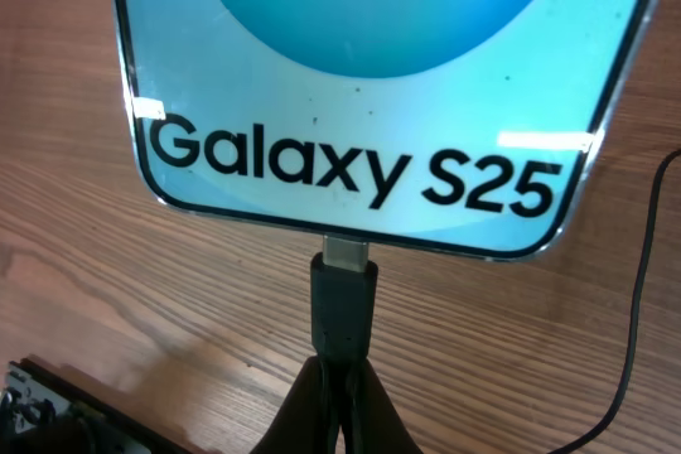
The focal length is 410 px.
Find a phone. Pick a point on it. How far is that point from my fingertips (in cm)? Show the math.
Where the fingertips would meet: at (338, 376), depth ≈ 9.5 cm
Phone: at (372, 120), depth ≈ 5.8 cm
Forward = object depth − fingertip depth = 5.8 − 9.5 = -3.7 cm
Right of the fingertips ≈ 0.5 cm
Down from the fingertips ≈ -5.0 cm
Straight-line distance = √(forward² + right² + down²) = √((-3.7)² + 0.5² + (-5.0)²) = 6.2 cm
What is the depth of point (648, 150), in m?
0.28
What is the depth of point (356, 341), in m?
0.08
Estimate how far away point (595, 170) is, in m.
0.29
